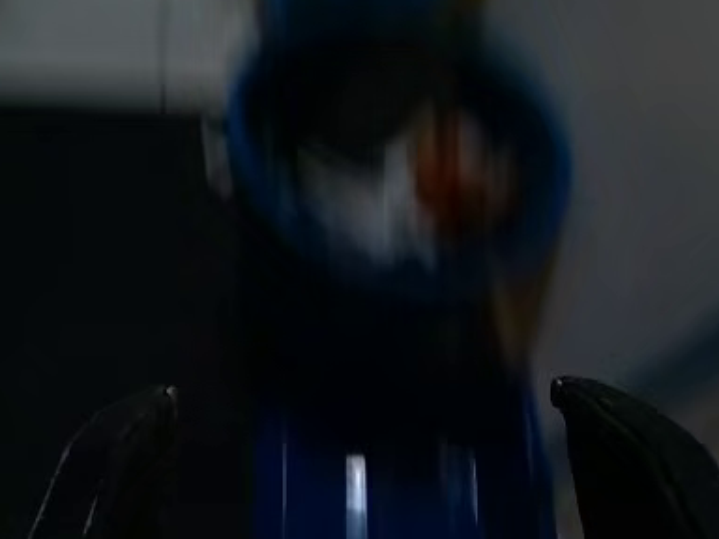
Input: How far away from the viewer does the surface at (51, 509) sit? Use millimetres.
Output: 75 mm
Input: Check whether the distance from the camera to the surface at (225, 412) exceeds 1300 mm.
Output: no
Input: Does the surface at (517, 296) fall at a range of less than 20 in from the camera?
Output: no
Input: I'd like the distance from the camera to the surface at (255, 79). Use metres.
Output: 0.752 m
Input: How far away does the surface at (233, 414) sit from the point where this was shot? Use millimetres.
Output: 875 mm
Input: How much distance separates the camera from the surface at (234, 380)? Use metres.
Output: 0.897 m
